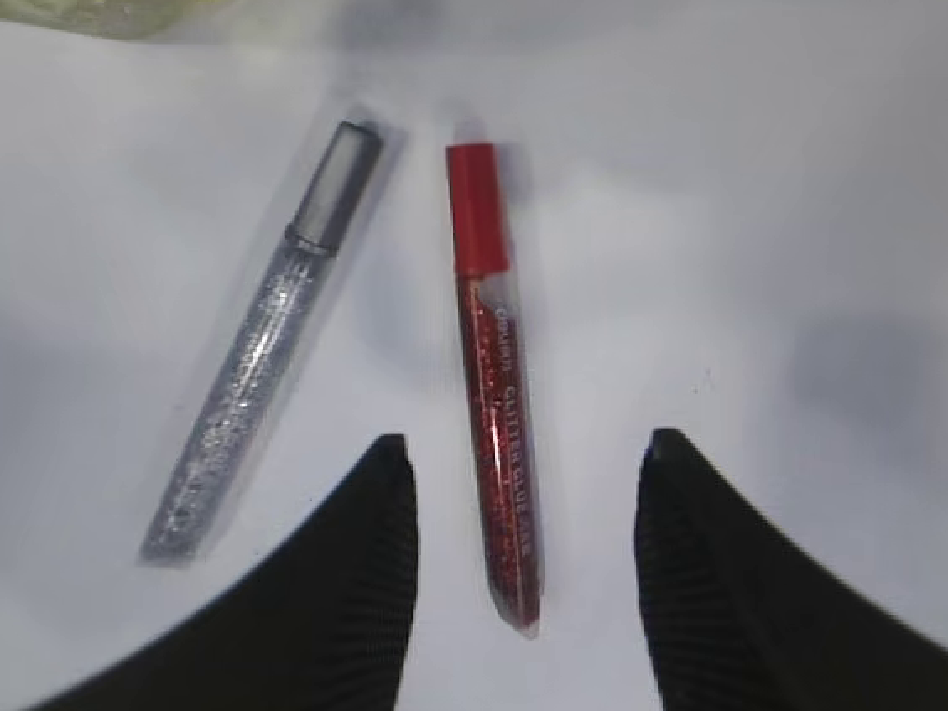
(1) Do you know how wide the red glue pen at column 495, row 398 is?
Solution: roughly 1.5 centimetres
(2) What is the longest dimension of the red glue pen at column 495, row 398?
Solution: roughly 12.6 centimetres
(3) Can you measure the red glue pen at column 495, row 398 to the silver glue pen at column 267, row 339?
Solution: roughly 5.9 centimetres
